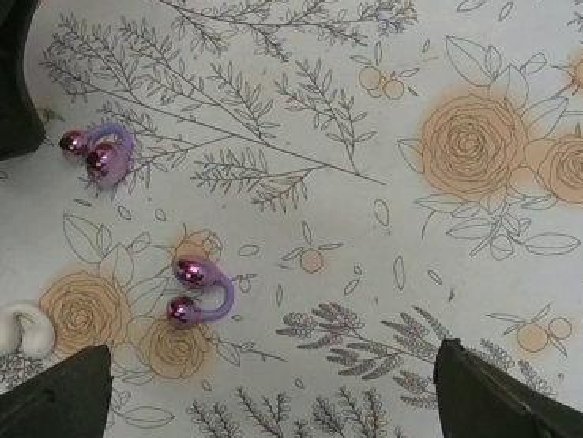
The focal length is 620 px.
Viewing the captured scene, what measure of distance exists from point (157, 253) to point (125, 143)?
4.7cm

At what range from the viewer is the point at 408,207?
24.7cm

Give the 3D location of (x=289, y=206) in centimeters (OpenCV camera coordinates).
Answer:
(-0.1, -0.5, 25.1)

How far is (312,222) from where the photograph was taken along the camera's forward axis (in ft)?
0.819

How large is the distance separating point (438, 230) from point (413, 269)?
0.060 ft

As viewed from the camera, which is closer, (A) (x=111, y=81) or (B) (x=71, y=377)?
(B) (x=71, y=377)

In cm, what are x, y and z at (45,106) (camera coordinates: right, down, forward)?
(-10.6, -4.8, 26.9)

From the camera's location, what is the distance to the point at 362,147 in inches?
9.93

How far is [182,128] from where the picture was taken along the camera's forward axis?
261mm

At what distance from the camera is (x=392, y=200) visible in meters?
0.248

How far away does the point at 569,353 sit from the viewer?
0.232 m

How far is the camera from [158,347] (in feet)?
0.813

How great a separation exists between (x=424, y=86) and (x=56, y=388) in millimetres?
192

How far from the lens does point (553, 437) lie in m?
0.088

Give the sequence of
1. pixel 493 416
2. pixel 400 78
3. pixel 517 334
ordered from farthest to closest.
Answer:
pixel 400 78 > pixel 517 334 > pixel 493 416

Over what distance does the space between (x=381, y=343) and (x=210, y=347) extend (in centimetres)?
6.8

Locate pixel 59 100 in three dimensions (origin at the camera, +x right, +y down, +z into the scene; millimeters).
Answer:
(-99, -50, 269)

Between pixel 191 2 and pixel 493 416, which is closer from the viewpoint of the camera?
pixel 493 416

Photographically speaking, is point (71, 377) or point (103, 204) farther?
point (103, 204)

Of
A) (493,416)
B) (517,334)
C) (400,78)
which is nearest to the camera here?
(493,416)

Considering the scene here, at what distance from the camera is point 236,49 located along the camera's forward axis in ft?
0.867

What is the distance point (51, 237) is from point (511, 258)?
18.7cm

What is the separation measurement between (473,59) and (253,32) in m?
0.089
